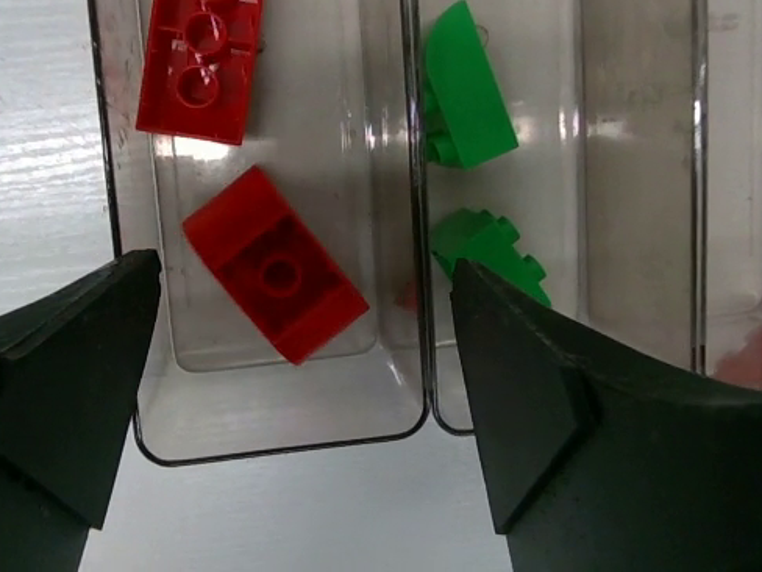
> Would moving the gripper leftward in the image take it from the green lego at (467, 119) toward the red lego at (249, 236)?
Yes
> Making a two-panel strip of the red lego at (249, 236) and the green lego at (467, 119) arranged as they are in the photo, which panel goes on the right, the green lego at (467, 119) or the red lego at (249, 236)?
The green lego
